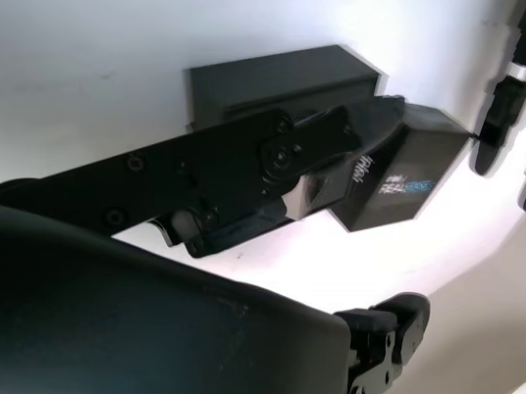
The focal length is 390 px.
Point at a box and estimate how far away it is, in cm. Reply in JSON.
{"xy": [394, 178], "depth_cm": 28.8}
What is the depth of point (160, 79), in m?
0.171
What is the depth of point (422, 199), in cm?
35.0
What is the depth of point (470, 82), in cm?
33.5
